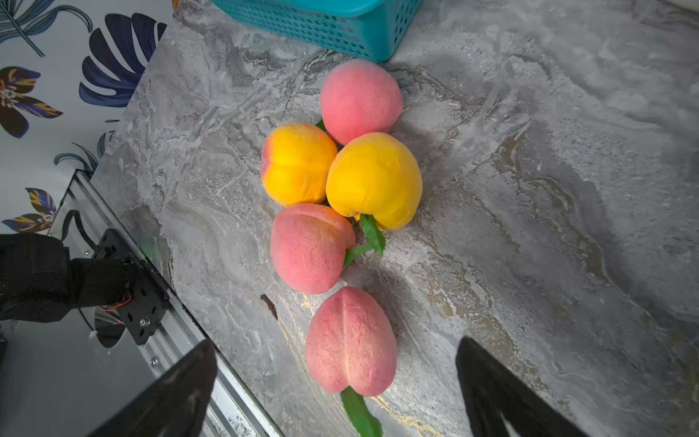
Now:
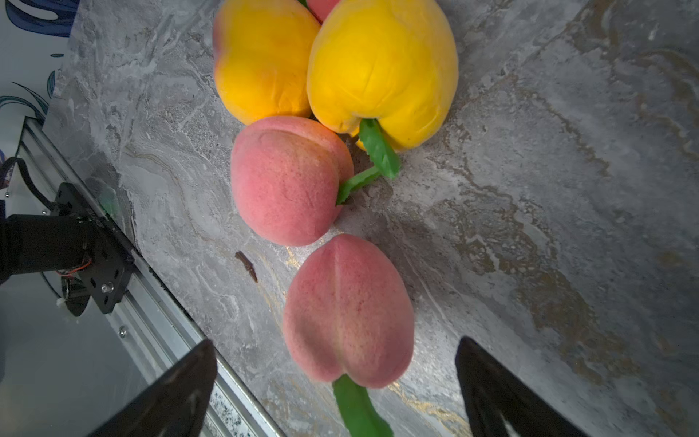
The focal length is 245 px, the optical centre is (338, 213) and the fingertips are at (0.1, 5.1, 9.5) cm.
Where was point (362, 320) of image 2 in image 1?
[361, 347]
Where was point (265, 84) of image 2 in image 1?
[298, 184]
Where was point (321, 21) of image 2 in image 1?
[337, 145]
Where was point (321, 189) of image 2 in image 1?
[334, 257]
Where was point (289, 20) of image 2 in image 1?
[315, 145]
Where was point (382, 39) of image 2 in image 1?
[374, 176]
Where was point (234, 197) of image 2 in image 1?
[268, 255]
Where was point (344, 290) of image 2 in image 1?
[349, 327]
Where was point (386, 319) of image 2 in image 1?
[377, 346]
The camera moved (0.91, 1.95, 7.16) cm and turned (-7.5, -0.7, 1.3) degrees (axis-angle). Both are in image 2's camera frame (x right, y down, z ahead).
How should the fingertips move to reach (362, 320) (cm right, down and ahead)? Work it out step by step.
In image 1: (361, 347)
Lens distortion: small, but non-square pixels can throw off triangulation
Depth by eye ≈ 10.1 cm
Right of the camera ≈ 1.0 cm
Down from the camera ≈ 4.1 cm
Offset = (right, down, depth) - fingertips = (1.0, 4.1, 10.1) - (0.1, 5.1, 9.5) = (0.9, -1.0, 0.6) cm
Would closing now pinch that exact spot? maybe
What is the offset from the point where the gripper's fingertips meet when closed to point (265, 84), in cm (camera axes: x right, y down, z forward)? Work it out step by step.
In image 1: (298, 184)
Lens distortion: small, but non-square pixels can throw off triangulation
Depth by eye ≈ 14.9 cm
Right of the camera ≈ -4.5 cm
Down from the camera ≈ -7.3 cm
Offset = (right, down, depth) - fingertips = (-4.5, -7.3, 14.9) - (0.1, 5.1, 9.5) = (-4.6, -12.4, 5.4) cm
Would closing now pinch that exact spot? no
